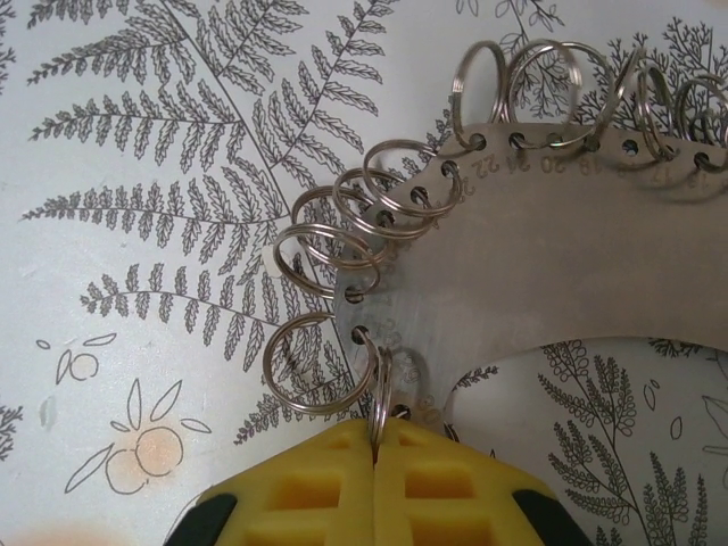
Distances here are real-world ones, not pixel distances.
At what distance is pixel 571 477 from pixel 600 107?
9.1 cm

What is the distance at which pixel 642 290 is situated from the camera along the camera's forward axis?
10.8cm

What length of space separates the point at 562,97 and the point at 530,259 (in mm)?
43

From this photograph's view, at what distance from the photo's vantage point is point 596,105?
0.111 metres

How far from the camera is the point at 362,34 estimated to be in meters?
0.106

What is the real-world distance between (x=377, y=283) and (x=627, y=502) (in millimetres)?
81

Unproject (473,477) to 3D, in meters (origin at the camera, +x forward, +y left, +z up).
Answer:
(0.068, -0.016, -0.032)

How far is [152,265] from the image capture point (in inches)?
3.87

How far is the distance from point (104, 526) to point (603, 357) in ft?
0.392

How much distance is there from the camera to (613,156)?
0.108m

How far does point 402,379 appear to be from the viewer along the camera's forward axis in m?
0.101

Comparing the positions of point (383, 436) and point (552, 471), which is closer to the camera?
point (383, 436)

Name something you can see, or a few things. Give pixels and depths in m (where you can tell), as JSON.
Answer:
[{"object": "flowered table", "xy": [137, 114], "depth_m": 0.100}, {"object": "keyring", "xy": [381, 398]}]

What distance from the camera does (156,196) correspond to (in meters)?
0.099

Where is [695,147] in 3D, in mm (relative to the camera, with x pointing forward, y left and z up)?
(111, -83, 32)

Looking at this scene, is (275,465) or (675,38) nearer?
(275,465)

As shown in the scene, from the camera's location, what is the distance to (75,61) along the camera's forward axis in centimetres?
9.9
